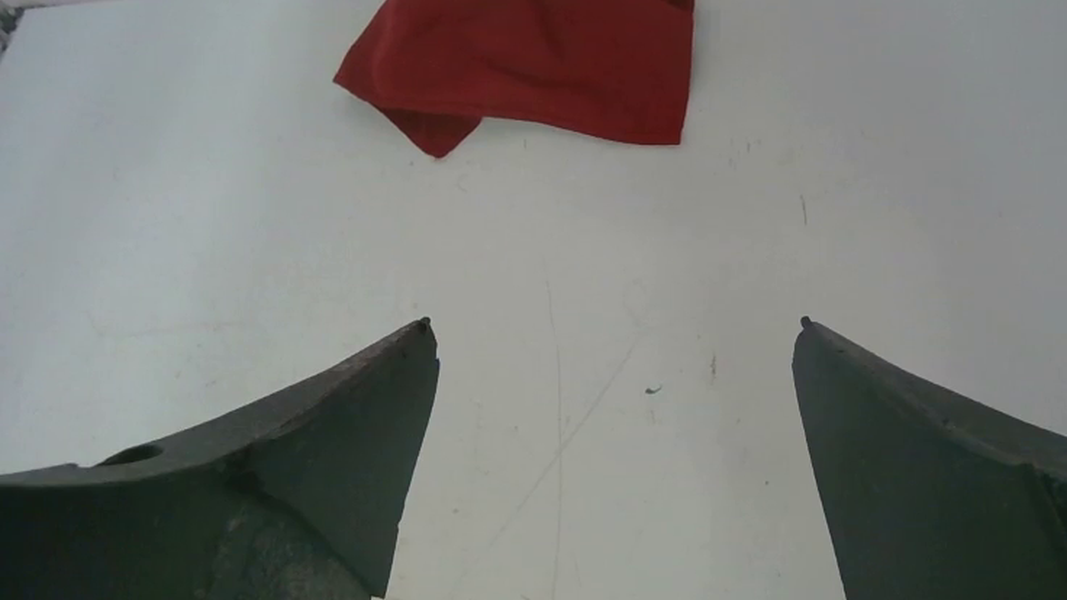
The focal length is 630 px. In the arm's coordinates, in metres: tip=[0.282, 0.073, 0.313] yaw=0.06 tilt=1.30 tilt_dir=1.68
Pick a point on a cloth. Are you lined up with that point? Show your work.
Cloth: pixel (535, 32)
Going straight down, the gripper lands at: (694, 461)
Error right in the picture ≈ -0.117 m
Error up in the picture ≈ 0.351 m
Picture right, in the arm's axes = (cos(yaw), sin(yaw)) = (cos(0.06), sin(0.06)) = (0.998, 0.060)
Picture up, in the arm's axes = (-sin(yaw), cos(yaw)) = (-0.060, 0.998)
Move = error right · picture right + error up · picture up = -0.117 · (0.998, 0.060) + 0.351 · (-0.060, 0.998) = (-0.138, 0.343) m
New position = tip + move = (0.282, 0.073) + (-0.138, 0.343) = (0.144, 0.416) m
Distance to move = √((-0.138)² + 0.343²) = 0.370 m
Lined up (within 0.02 m)? 0.370 ≥ 0.02, so no
